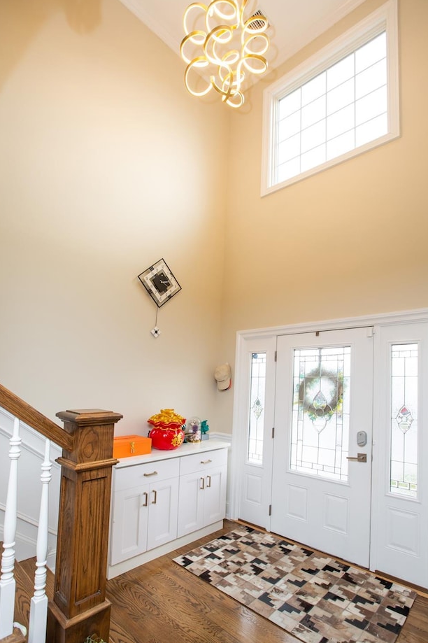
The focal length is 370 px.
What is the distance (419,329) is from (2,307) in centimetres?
324

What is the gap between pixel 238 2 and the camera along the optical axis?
12.6 ft

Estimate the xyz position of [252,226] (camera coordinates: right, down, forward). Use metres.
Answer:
(0.45, -1.14, 4.41)

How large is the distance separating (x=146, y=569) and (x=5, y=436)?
150cm

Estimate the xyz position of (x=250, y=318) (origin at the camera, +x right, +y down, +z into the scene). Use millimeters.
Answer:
(411, -43, 4242)

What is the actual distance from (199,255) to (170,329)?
99cm

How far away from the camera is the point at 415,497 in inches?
113

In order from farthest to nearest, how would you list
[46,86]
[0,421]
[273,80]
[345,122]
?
[273,80]
[345,122]
[46,86]
[0,421]

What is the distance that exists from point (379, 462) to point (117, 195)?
3348 mm

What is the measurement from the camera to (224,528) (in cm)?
379

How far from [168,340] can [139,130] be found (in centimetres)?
221

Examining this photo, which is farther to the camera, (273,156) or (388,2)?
(273,156)

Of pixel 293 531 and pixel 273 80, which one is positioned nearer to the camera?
pixel 293 531

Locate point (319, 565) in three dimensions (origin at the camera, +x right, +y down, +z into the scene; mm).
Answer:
(858, 1990, 3056)

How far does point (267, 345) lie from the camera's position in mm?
4045

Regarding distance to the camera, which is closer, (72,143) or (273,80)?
(72,143)

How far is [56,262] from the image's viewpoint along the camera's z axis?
3.08 metres

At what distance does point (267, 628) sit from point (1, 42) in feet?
14.9

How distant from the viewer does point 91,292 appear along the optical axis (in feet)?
10.9

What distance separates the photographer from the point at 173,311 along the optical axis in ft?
13.2

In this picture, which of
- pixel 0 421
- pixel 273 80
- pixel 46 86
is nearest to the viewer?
pixel 0 421

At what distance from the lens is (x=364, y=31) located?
144 inches

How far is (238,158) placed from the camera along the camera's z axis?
15.6ft
